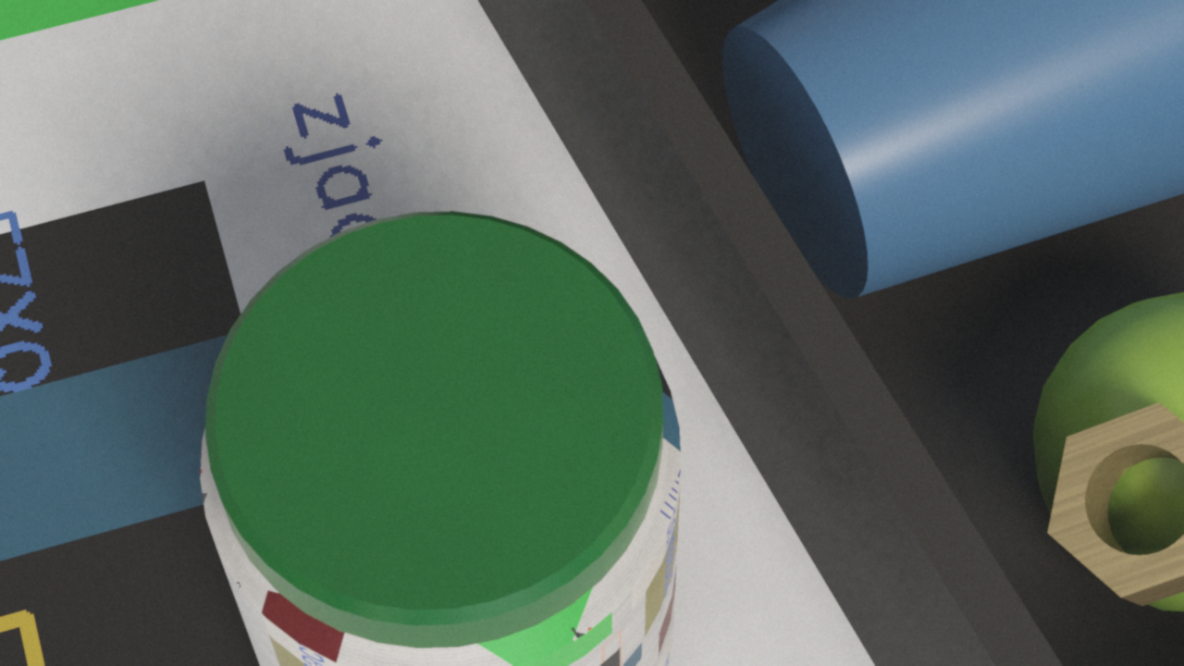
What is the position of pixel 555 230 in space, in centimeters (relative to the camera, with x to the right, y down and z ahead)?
(-0.8, -2.3, 59.2)

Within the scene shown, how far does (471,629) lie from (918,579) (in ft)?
0.323

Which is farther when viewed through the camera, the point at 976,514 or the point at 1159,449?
the point at 976,514

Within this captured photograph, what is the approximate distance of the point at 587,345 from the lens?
44.9cm

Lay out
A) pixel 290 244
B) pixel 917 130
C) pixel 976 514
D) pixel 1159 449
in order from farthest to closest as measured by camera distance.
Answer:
pixel 290 244 → pixel 976 514 → pixel 917 130 → pixel 1159 449

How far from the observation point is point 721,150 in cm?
51.4

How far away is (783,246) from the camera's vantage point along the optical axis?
504 mm

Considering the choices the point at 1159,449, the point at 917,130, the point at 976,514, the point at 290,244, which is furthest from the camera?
the point at 290,244

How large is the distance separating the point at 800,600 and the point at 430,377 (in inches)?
5.34

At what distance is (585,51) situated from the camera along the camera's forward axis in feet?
1.792

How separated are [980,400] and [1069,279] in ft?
0.123

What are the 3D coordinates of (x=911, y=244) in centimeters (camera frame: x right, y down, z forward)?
(6.5, -1.8, 52.7)

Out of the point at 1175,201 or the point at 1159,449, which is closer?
the point at 1159,449

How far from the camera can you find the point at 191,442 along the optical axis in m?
0.568

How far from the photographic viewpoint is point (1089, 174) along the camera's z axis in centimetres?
52.9

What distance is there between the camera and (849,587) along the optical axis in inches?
21.06

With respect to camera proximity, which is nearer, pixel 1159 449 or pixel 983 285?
pixel 1159 449

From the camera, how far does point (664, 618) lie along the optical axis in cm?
49.6

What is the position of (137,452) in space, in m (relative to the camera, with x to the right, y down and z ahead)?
(-0.100, 0.026, 0.567)

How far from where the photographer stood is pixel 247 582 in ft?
1.474

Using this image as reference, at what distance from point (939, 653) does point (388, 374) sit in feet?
0.410

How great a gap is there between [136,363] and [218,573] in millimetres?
55

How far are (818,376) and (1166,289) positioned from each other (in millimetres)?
125
